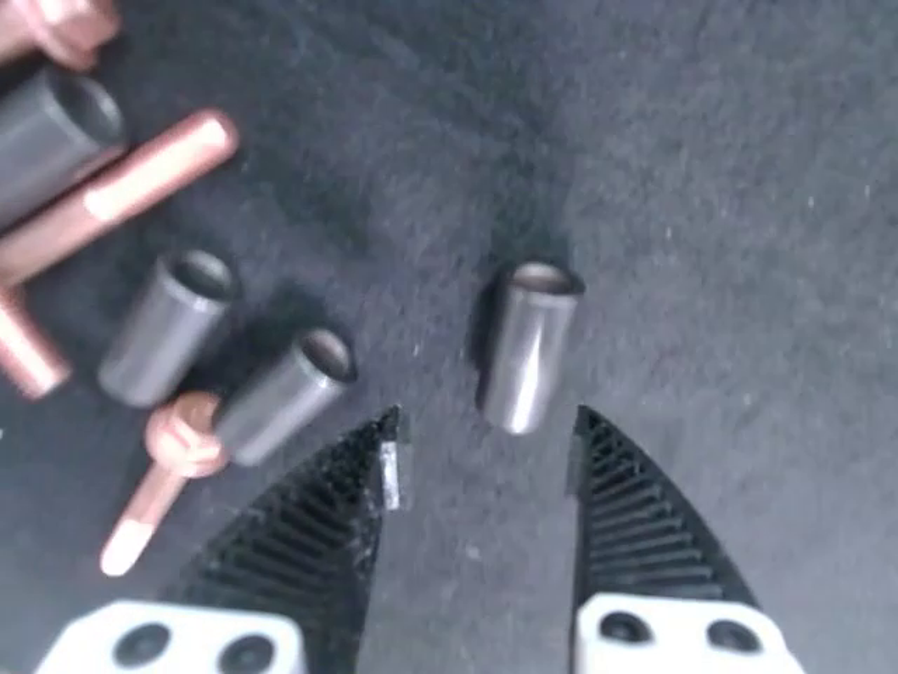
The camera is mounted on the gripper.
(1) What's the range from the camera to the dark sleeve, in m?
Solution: 0.138
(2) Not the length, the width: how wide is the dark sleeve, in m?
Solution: 0.017
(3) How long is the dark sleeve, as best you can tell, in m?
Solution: 0.039
